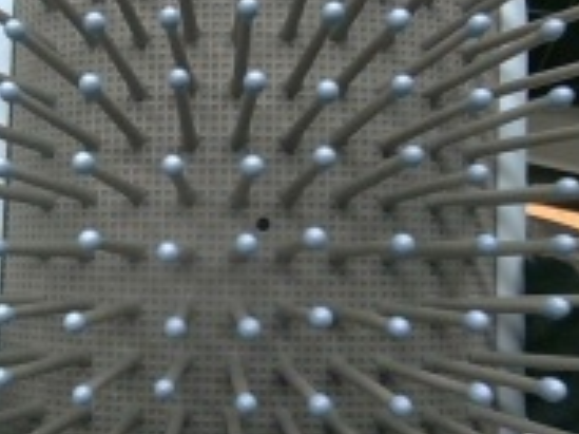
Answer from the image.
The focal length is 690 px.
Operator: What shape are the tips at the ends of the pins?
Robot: The tips are round, like little balls.
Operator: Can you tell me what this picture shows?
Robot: It is a close-up of what looks like a paddle hairbrush, with rows of grey-brown bristles tipped in pale bluish balls over a textured pad.
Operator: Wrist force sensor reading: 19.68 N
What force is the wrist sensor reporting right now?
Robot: The wrist force sensor is reporting 19.68 N.
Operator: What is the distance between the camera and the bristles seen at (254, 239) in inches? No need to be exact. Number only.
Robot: 3
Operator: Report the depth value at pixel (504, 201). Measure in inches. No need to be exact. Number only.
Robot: 3
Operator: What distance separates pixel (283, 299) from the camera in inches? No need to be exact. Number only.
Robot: 3
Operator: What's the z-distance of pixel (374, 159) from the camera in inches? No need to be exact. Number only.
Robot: 3
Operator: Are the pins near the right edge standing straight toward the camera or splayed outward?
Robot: Splayed outward
